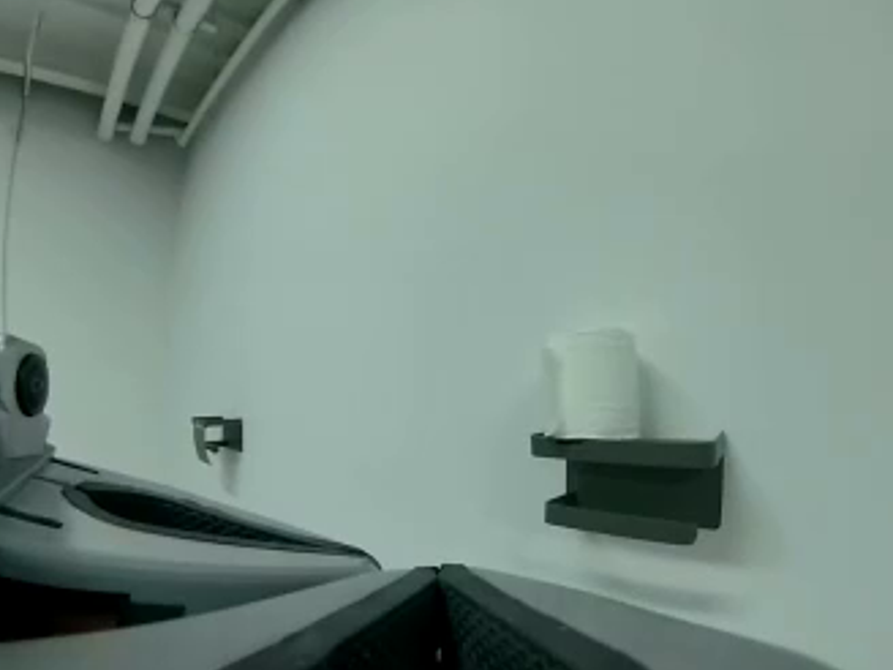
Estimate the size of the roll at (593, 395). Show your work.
Physical size ~ 9.9 cm
Opposite edges: (593, 330), (593, 437)
Size in pixels = 437 - 330 = 107 px
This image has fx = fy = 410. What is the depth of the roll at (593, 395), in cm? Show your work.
Depth = focal length * physical size / size in pixels = 410 * 9.9 / 107 = 37.9 cm
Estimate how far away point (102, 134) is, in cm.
169.9
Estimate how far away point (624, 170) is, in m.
0.439
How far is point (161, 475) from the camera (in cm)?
180.9
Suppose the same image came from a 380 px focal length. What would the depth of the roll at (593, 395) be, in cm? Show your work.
Depth = focal length * physical size / size in pixels = 380 * 9.9 / 107 = 35.2 cm
